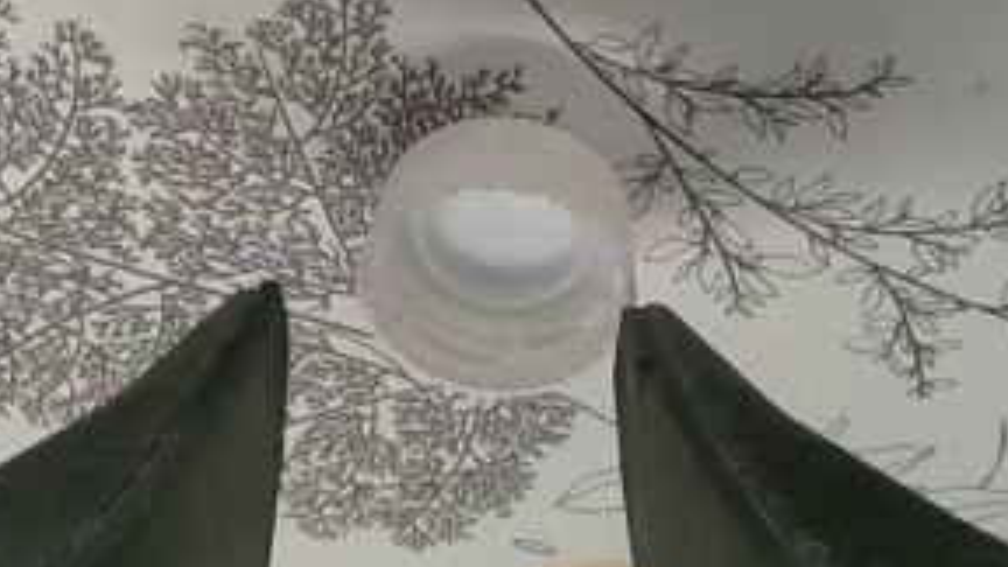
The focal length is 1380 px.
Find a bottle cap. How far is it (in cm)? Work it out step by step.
Pixel: (488, 246)
Endpoints: (495, 120), (495, 390)
Span in pixels = 390 - 120 = 270 px
Physical span ≈ 3.1 cm
Distance = focal length · physical span / span in pixels = 1380 · 3.1 / 270 = 15.8 cm
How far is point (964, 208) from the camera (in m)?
0.156
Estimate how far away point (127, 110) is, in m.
0.160
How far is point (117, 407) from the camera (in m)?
0.108
